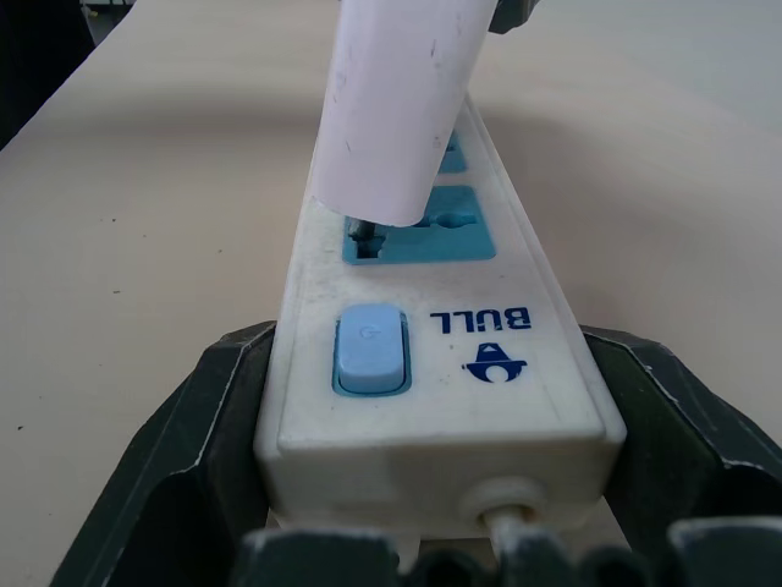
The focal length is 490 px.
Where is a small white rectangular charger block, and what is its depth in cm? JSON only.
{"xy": [391, 103], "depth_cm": 7.8}
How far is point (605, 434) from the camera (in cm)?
6.7
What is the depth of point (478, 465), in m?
0.07
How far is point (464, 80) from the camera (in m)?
0.08
